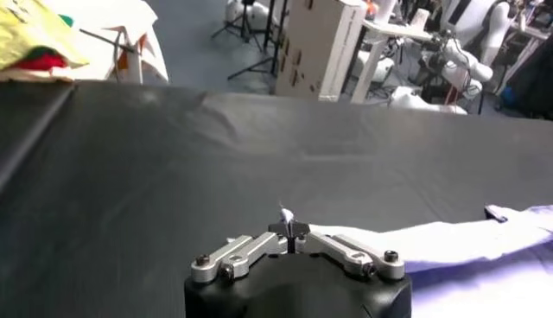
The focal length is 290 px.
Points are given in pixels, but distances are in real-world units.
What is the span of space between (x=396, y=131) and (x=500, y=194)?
8.37 inches

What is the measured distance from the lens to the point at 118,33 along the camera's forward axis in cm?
73.4

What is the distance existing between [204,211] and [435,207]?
34.1 cm

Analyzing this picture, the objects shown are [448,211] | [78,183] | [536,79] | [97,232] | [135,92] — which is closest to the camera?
[97,232]

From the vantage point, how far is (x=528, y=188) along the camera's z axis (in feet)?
1.726

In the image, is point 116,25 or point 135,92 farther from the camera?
point 116,25

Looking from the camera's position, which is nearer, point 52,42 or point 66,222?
point 66,222

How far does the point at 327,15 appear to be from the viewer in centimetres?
138.1

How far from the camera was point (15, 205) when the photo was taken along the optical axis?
1.000 feet

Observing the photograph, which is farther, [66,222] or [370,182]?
[370,182]

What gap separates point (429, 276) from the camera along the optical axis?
0.331 meters

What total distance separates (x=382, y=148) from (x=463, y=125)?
30.5 cm

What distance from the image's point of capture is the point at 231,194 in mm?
373

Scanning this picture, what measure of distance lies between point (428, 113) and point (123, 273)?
0.708m

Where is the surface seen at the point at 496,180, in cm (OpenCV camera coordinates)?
(41.2, 3.7, 52.9)

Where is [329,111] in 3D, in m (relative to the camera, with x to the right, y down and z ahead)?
(0.111, -0.103, 0.604)

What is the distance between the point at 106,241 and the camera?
0.293 metres

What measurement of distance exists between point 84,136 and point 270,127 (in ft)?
0.949

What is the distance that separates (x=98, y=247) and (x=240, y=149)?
0.230 m

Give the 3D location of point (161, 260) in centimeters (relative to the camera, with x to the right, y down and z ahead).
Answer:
(-11.8, 10.2, 28.8)

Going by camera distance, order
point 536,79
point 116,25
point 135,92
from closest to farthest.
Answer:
point 135,92, point 116,25, point 536,79

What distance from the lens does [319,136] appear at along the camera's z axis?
0.524 m

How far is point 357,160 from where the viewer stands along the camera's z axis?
0.489 m
